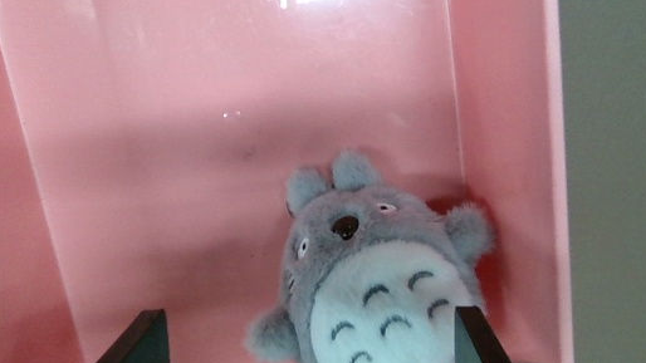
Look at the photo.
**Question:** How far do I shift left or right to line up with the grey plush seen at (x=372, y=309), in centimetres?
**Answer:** 2.2 cm right

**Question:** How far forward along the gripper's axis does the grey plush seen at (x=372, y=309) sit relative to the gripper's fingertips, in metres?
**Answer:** 0.018 m

